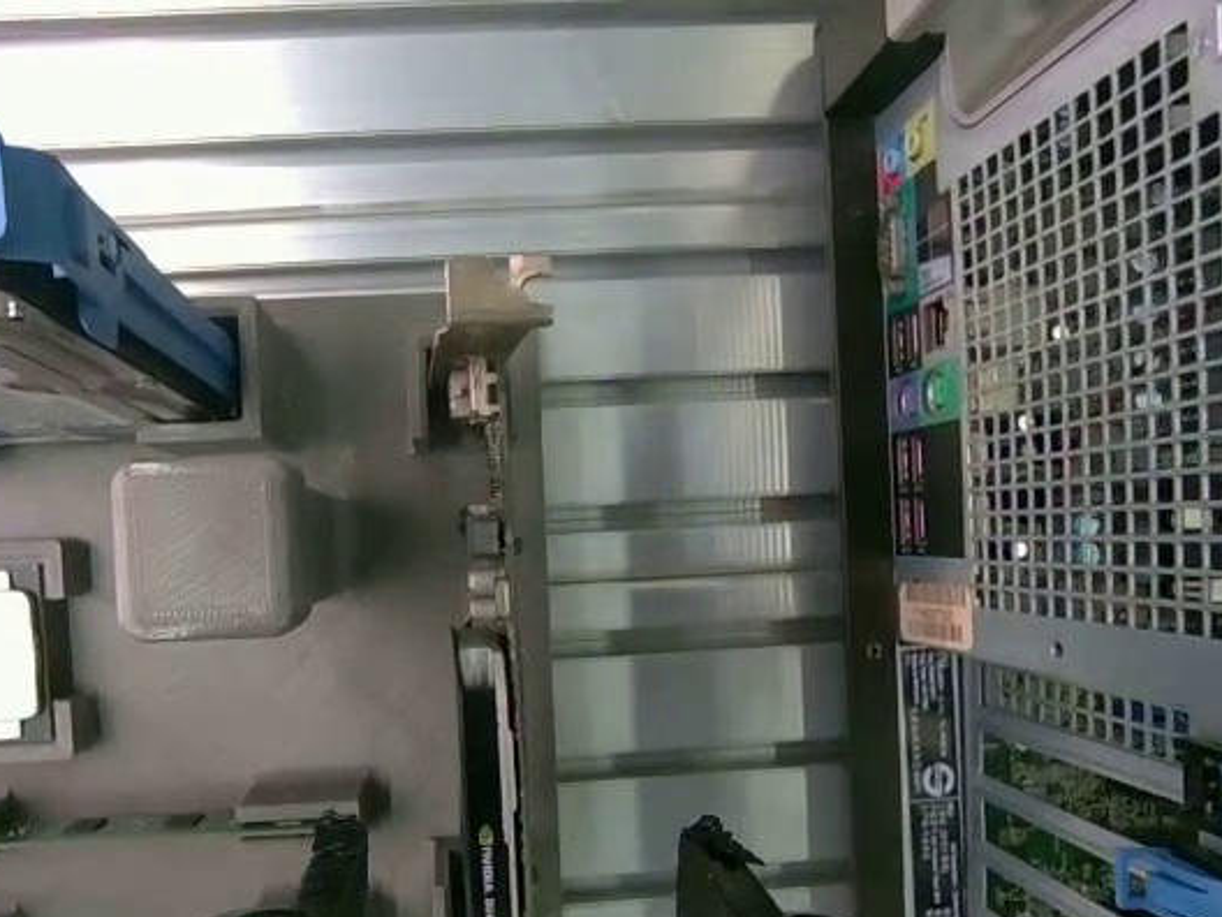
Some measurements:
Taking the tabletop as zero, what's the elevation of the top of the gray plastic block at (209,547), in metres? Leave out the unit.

0.147

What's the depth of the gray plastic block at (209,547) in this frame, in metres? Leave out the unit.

0.141

